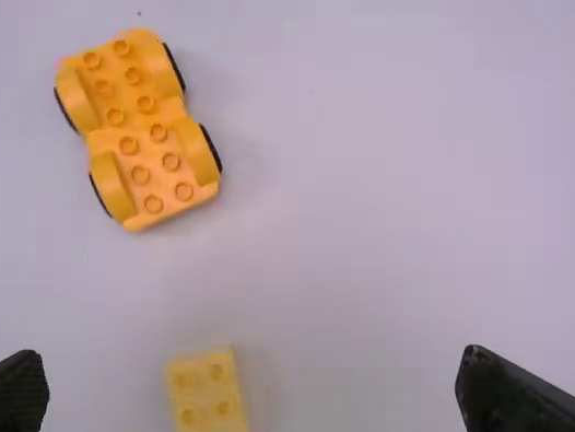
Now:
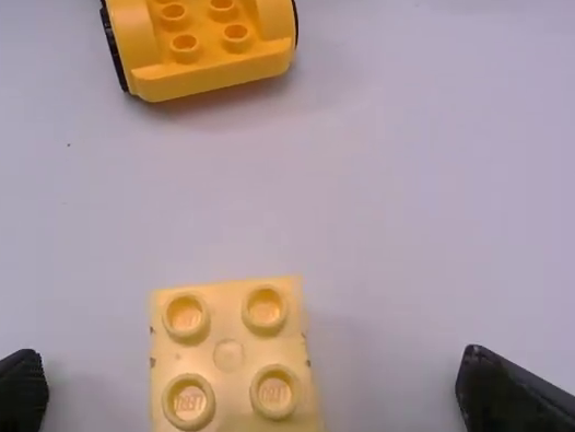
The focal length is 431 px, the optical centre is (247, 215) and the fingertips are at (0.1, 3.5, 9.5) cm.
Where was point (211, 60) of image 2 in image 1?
[170, 209]
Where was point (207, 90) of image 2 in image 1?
[170, 218]
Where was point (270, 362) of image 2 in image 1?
[221, 397]
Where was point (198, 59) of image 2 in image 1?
[162, 210]
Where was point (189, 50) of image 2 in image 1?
[156, 209]
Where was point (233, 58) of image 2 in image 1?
[183, 205]
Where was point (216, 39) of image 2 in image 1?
[171, 194]
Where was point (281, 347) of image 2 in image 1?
[225, 390]
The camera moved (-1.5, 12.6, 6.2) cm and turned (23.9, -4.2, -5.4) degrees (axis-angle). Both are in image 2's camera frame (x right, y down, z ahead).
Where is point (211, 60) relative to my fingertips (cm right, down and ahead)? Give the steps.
Match in image 1: (170, 209)
Lens distortion: small
Corrected for the turn = (170, 209) rotated by (-23.9, 4.2, 5.4) degrees = (190, 391)
Shift in y = 391 − 60 = 331 px
Pixels from centre = 391 − 215 = 176 px
Depth = (focal length × move down − pixels from centre × move ahead) / shift = (431 × 12.6 − 176 × 6.2) / 331 = (5430.6 − 1091.2) / 331 = 4339.4 / 331 = 13.1 cm
Right of the camera = (x − centre x) × depth / focal length = (211 − 247) × 13.1 / 431 = -1.1 cm
Down from the camera = (y − centre y) × depth / focal length = (60 − 215) × 13.1 / 431 = -4.7 cm
Offset = (right, down, depth) − fingertips = (-1.1, -4.7, 13.1) − (0.1, 3.5, 9.5) = (-1.2, -8.2, 3.6) cm
Between the fingers? no
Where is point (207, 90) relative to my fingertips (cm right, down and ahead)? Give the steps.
Match in image 1: (170, 218)
Lens distortion: small
Corrected for the turn = (170, 218) rotated by (-23.9, 4.2, 5.4) degrees = (188, 401)
Shift in y = 401 − 90 = 311 px
Pixels from centre = 401 − 215 = 186 px
Depth = (focal length × move down − pixels from centre × move ahead) / shift = (431 × 12.6 − 186 × 6.2) / 311 = (5430.6 − 1153.2) / 311 = 4277.4 / 311 = 13.8 cm
Right of the camera = (x − centre x) × depth / focal length = (207 − 247) × 13.8 / 431 = -1.3 cm
Down from the camera = (y − centre y) × depth / focal length = (90 − 215) × 13.8 / 431 = -4.0 cm
Offset = (right, down, depth) − fingertips = (-1.3, -4.0, 13.8) − (0.1, 3.5, 9.5) = (-1.4, -7.5, 4.3) cm
Between the fingers? no
